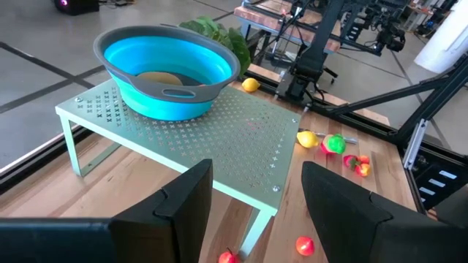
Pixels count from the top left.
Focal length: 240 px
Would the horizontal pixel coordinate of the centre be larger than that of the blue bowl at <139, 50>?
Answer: yes
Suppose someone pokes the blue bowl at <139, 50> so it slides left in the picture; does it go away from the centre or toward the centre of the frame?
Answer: away from the centre
